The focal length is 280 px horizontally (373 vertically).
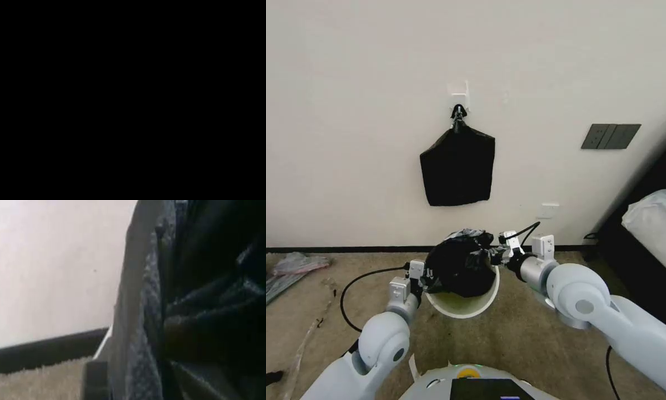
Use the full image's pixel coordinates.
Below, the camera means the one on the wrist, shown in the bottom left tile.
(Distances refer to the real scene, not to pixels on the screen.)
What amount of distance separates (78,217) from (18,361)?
0.272m

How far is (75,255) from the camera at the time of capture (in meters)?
0.472

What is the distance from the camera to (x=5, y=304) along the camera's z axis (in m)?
0.480

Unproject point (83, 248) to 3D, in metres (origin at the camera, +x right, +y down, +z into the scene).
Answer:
(-0.083, -0.065, 0.469)

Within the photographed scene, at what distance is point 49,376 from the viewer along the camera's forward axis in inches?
22.13

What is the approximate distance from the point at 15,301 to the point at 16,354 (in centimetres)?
10.5

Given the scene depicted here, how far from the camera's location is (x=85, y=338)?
57.8 cm

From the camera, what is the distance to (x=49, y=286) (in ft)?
1.601

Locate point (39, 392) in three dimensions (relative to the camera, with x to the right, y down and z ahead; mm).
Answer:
(-190, 142, 538)

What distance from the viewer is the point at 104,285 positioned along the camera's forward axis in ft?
1.717

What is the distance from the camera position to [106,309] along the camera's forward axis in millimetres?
557

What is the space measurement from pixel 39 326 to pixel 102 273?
0.152m

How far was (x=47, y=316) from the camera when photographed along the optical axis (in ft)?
1.717

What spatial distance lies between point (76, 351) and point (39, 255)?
19.8 centimetres

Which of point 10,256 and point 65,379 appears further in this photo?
point 65,379
